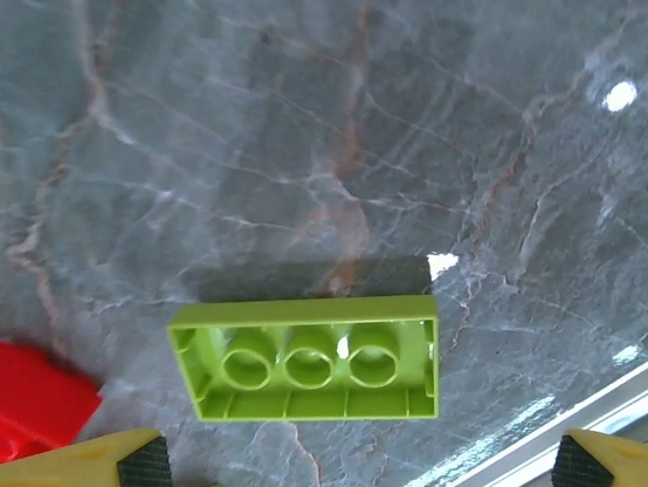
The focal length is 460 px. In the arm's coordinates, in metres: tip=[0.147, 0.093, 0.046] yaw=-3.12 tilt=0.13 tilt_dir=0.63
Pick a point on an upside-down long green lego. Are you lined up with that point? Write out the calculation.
Upside-down long green lego: pixel (305, 357)
Where the gripper would land: (370, 369)
Offset right in the picture ≈ -0.017 m
Offset up in the picture ≈ 0.000 m
Picture right, in the arm's axes = (cos(yaw), sin(yaw)) = (cos(-3.12), sin(-3.12)) = (-1.000, -0.022)
Picture up, in the arm's axes = (-sin(yaw), cos(yaw)) = (0.022, -1.000)
Move = offset right × picture right + offset up × picture up = -0.017 × (-1.000, -0.022) + 0.000 × (0.022, -1.000) = (0.017, 0.000) m
Goal = tip + move = (0.147, 0.093) + (0.017, 0.000) = (0.164, 0.093) m
Length of the move = √(0.017² + 0.000²) = 0.017 m
Lined up (within 0.02 m)? 0.017 < 0.02, so yes
